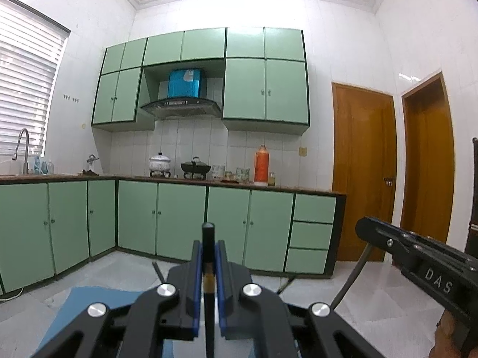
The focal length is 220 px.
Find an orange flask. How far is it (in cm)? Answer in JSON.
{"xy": [262, 157], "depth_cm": 184.1}
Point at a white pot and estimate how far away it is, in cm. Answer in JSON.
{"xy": [159, 162], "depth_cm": 221.5}
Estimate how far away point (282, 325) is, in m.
0.062
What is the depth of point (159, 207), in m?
2.029
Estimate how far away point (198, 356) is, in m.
0.314
